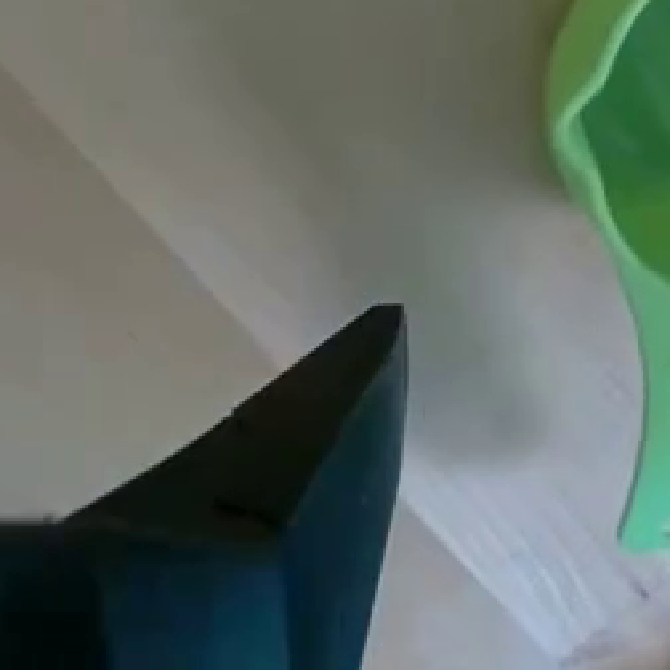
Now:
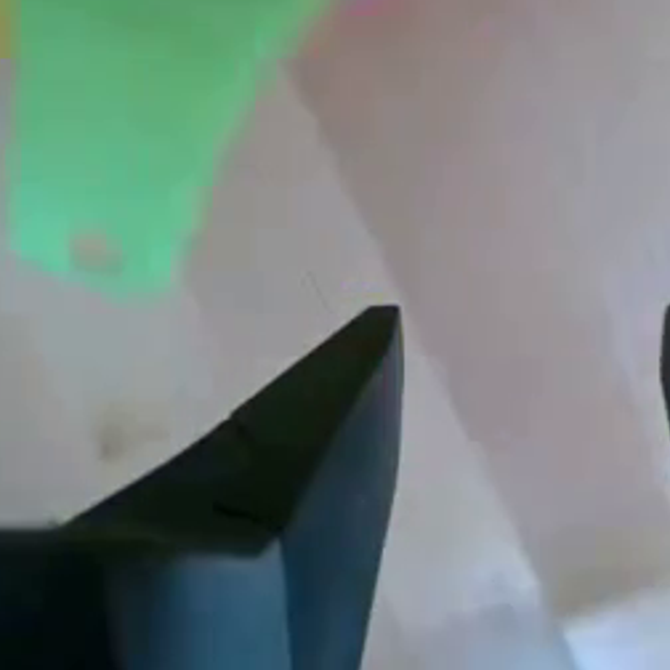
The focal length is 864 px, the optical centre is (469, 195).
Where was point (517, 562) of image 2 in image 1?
out of view
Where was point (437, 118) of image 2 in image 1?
out of view
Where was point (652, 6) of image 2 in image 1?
out of view
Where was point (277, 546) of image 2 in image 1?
on the gripper
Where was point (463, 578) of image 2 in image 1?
out of view
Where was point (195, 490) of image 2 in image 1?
on the gripper
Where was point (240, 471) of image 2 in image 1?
on the gripper
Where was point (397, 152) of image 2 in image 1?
out of view
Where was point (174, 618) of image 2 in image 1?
on the gripper
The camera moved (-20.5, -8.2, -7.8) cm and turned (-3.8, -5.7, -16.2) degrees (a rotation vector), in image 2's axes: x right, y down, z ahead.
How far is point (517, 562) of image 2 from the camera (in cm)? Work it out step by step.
In image 1: out of view, so can't triangulate
Estimated depth ≈ 24.6 cm
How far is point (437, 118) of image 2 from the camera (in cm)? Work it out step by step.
In image 1: out of view, so can't triangulate
Estimated depth ≈ 19.7 cm
